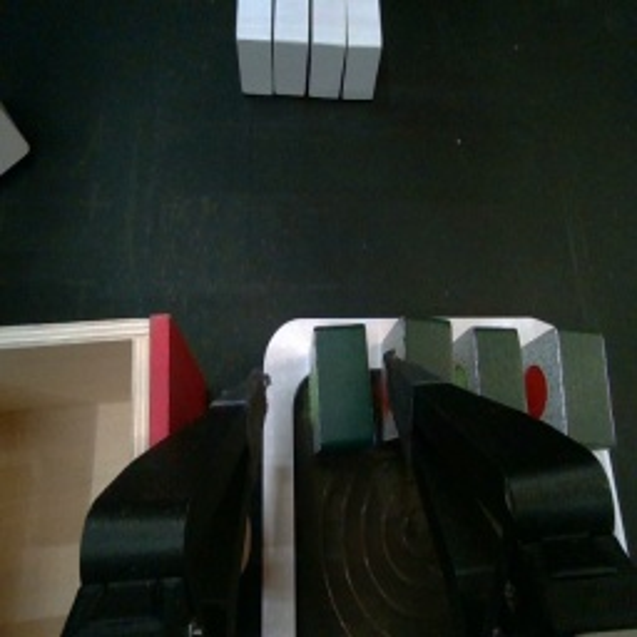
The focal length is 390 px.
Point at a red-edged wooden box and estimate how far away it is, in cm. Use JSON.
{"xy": [88, 424], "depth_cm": 19.2}
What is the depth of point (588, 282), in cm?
25.0
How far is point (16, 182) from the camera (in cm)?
23.1
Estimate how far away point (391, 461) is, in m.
0.187
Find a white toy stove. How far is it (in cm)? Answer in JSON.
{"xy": [324, 536], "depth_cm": 17.8}
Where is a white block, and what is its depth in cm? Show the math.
Position in the image: (312, 46)
Edge pixels: (237, 49), (381, 49)
Span in pixels = 381 - 237 = 144 px
True span: about 8.8 cm
Depth = focal length * true span / span in pixels = 390 * 8.8 / 144 = 23.8 cm
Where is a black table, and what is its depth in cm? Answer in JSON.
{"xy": [299, 200], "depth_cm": 24.5}
